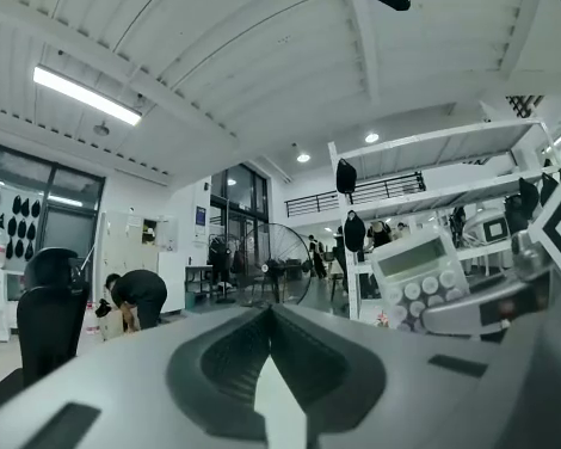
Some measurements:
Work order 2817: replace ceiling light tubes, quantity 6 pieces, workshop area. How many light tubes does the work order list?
The work order lists 6 pieces.
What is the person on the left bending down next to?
Light-coloured lockers or cabinets
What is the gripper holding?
The gripper doesn't appear to be holding anything.
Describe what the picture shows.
A wide-angle view from a gripper shows a white, high-ceilinged workspace with a person bending over on the left, a black chair, a large wheel-like ring in the middle, and a calculator near white shelving on the right.
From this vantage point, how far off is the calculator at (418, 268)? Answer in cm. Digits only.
16
